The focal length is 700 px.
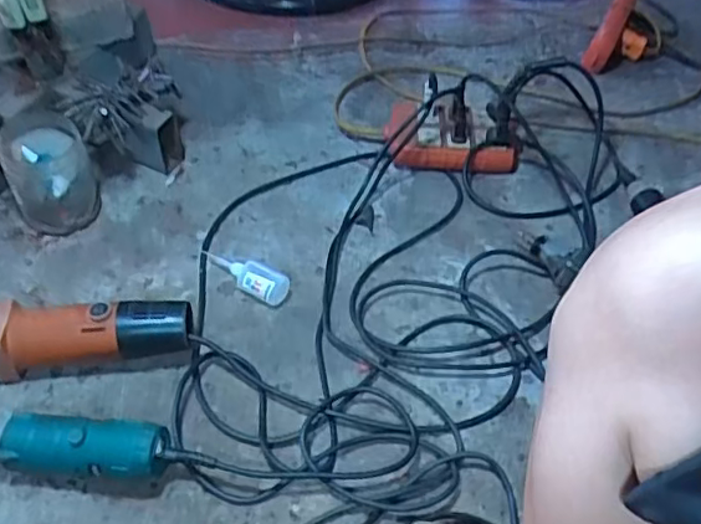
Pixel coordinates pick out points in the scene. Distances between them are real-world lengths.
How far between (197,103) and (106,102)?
16.8cm

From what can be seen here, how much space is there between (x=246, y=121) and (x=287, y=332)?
38.9 centimetres

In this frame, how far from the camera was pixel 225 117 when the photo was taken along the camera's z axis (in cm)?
102.6

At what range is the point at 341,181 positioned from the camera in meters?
0.948

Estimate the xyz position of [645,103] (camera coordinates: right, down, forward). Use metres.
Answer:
(0.439, -0.236, 1.033)

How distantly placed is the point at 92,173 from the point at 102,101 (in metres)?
0.095

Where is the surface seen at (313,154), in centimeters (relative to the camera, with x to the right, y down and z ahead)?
(-5.1, -15.1, 98.6)

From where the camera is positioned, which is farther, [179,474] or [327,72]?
[327,72]

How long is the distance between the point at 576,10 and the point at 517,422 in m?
0.767

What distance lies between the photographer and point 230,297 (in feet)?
2.662

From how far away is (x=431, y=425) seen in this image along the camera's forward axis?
689 mm

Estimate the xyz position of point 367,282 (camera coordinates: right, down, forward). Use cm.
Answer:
(2.0, 2.4, 82.6)

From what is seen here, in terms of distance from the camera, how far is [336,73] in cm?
110.7

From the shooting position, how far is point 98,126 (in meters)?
0.861

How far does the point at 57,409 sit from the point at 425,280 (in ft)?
1.380

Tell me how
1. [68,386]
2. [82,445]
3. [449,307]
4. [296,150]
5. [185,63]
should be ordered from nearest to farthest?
[82,445]
[68,386]
[449,307]
[296,150]
[185,63]

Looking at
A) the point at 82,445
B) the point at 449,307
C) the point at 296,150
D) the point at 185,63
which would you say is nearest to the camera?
the point at 82,445

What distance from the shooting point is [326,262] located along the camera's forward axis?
0.861m

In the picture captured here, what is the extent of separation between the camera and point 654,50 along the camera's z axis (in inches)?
43.33

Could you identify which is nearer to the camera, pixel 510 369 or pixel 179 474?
pixel 179 474

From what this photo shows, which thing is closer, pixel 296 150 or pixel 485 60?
pixel 296 150

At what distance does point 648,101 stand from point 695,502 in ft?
2.997

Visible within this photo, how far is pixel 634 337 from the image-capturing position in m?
0.255
